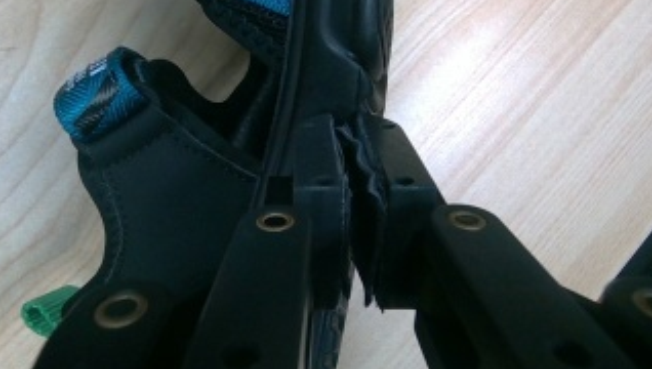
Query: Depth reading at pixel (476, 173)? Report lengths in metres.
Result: 0.191 m
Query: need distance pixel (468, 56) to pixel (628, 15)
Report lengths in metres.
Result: 0.082 m
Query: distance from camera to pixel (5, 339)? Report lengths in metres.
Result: 0.157 m
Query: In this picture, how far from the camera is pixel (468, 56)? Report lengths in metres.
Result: 0.187 m
